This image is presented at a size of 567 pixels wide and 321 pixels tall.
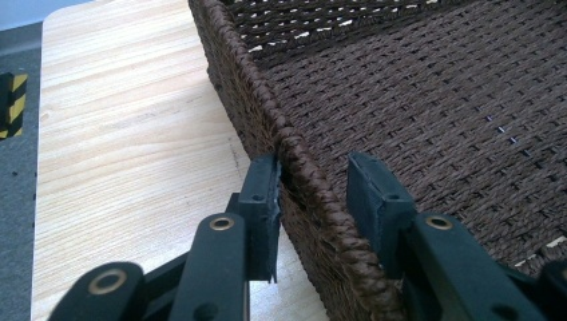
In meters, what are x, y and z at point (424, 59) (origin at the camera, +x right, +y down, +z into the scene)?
(0.131, -0.094, 0.268)

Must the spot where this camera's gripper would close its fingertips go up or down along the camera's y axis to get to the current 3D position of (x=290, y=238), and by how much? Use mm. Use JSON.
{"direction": "down", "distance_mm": 43}

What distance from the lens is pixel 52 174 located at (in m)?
0.23

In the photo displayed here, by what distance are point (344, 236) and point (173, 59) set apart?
278 mm

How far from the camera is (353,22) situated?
11.00 inches

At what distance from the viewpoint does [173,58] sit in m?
0.29

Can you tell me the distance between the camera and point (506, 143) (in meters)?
0.22

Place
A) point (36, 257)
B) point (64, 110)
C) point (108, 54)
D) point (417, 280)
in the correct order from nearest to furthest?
point (417, 280)
point (36, 257)
point (64, 110)
point (108, 54)

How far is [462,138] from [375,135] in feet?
0.22

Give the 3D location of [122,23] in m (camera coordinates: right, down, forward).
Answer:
(-0.183, -0.156, 0.326)

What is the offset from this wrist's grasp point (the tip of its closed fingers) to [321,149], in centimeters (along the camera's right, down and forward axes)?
(1.9, -1.6, 10.7)

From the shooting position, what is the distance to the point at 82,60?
0.30 meters

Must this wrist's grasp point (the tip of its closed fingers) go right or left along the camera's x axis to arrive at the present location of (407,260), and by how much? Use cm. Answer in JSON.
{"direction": "right", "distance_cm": 2.2}

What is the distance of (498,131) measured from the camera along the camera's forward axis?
0.23 metres

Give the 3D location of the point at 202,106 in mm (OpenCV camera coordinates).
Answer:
(-72, -49, 259)

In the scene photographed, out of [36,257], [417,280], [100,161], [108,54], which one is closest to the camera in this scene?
[417,280]

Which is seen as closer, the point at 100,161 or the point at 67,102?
the point at 100,161

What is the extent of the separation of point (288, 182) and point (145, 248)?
0.455ft

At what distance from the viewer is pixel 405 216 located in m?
0.08

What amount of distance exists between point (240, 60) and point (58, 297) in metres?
0.19

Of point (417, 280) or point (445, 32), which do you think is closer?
point (417, 280)

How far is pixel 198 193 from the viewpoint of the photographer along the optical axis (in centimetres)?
21.5

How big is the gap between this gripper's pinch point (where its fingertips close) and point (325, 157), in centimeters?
10.5

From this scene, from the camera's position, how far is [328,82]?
25.5cm

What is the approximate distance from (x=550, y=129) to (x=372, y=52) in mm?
154

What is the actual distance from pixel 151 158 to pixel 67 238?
79 mm

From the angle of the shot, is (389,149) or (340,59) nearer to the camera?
(389,149)
